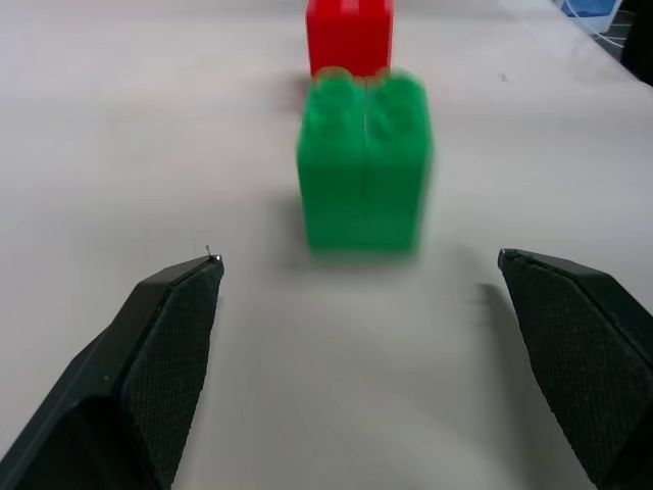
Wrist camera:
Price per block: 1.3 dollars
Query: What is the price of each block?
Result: Each block costs 1.3 dollars.
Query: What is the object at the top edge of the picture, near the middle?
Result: A red block
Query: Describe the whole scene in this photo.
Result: A green block with rounded studs on top stands on a pale, smooth surface, with a red block behind it. Two dark gripper fingers with textured inner faces reach in from the lower left and lower right. Part of a blue and white object and some dark items show in the top right corner.
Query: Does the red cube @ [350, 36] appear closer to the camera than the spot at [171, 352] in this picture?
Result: No
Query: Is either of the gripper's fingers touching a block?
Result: No, neither finger is touching a block.
